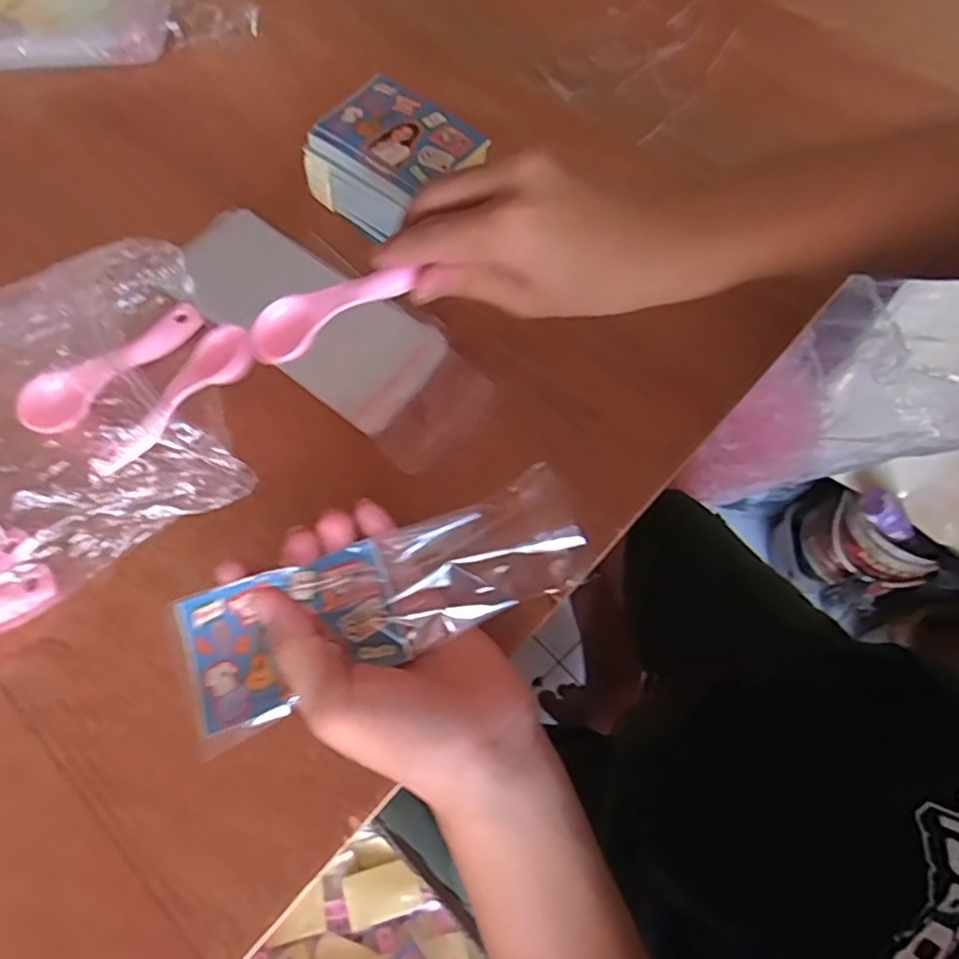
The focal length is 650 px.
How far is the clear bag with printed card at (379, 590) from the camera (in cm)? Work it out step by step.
Opposite edges: (193, 683), (570, 505)
Physical size across the view ≈ 18.6 cm
Apparent size = √((570 − 193)² + (683 − 505)²) = 417 px
Distance from the camera = focal length × physical size ÷ apparent size = 650 × 18.6 ÷ 417 = 29.0 cm
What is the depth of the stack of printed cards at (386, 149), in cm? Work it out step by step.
Opposite edges: (320, 203), (440, 107)
Physical size across the view ≈ 9.7 cm
Apparent size = √((440 − 320)² + (203 − 107)²) = 154 px
Distance from the camera = focal length × physical size ÷ apparent size = 650 × 9.7 ÷ 154 = 40.9 cm
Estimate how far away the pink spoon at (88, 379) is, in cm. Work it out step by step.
Opposite edges: (16, 417), (204, 322)
Physical size across the view ≈ 12.1 cm
Apparent size = √((204 − 16)² + (417 − 322)²) = 211 px
Distance from the camera = focal length × physical size ÷ apparent size = 650 × 12.1 ÷ 211 = 37.3 cm
